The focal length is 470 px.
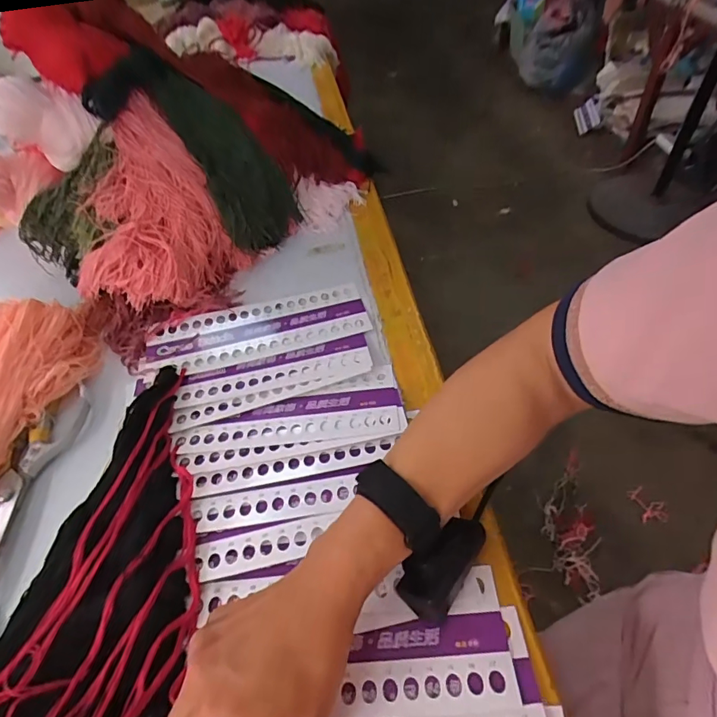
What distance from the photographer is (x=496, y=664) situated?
0.303 metres

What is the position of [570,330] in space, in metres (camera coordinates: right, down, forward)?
(0.130, -0.017, 0.291)

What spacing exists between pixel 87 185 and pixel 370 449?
43.3cm

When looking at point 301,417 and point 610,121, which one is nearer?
point 301,417

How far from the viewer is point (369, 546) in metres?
0.284

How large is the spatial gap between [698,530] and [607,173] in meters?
1.802

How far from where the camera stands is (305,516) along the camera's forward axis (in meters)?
0.378

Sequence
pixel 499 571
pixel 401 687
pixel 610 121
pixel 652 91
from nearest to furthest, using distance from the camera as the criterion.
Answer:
1. pixel 401 687
2. pixel 499 571
3. pixel 652 91
4. pixel 610 121

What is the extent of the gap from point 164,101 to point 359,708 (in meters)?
0.630

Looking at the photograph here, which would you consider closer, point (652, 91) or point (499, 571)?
point (499, 571)

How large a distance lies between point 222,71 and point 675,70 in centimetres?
217.3

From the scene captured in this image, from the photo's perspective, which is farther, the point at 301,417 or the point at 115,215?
the point at 115,215

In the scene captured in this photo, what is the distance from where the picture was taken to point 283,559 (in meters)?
0.356

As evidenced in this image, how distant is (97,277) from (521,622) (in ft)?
1.742

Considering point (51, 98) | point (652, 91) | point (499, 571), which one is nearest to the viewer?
point (499, 571)

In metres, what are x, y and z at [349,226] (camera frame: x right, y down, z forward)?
(-0.012, -0.182, 0.651)

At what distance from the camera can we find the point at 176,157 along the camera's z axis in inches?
21.09

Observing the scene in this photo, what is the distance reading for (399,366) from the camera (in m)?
0.476

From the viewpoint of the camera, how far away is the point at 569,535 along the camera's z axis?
100.1 cm

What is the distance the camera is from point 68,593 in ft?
1.109

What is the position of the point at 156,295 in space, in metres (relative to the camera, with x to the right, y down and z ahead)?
(-0.227, -0.071, 0.532)

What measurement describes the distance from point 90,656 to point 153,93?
564 millimetres

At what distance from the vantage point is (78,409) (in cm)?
46.5
